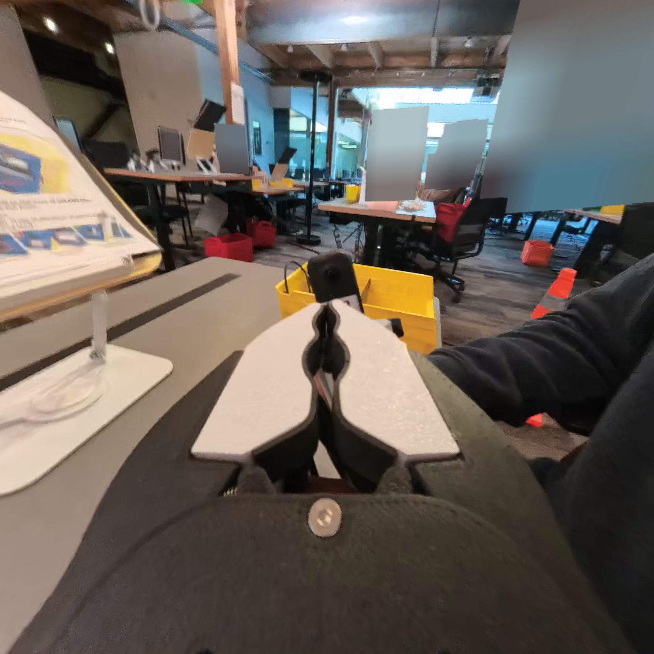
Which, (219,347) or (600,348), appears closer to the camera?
(600,348)

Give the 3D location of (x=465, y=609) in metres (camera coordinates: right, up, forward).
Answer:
(0.020, -0.040, 0.039)

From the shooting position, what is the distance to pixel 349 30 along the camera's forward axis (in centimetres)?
334.3

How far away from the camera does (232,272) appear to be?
0.834 metres

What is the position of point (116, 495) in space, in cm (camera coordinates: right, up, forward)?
(-4.3, -3.4, 5.6)

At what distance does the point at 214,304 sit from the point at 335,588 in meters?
0.666

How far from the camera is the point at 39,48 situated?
4873 mm

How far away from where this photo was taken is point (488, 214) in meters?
2.352

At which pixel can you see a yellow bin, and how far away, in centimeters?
[392, 300], 65.0 centimeters

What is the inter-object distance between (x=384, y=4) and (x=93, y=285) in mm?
4652

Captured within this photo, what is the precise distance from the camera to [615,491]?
0.663 feet

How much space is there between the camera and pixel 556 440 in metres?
1.258

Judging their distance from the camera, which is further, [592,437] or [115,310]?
[115,310]

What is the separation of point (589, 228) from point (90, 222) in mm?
7033

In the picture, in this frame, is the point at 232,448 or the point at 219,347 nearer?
the point at 232,448

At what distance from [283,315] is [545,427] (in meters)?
1.476

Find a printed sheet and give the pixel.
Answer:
[63, 226]

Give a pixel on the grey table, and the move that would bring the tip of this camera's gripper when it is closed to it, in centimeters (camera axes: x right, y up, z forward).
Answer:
(198, 318), offset (-27.3, 0.7, 44.0)

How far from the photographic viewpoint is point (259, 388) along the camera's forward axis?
0.080 meters

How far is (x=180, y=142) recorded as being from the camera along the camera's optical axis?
296.5cm

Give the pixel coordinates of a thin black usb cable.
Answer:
(285, 280)
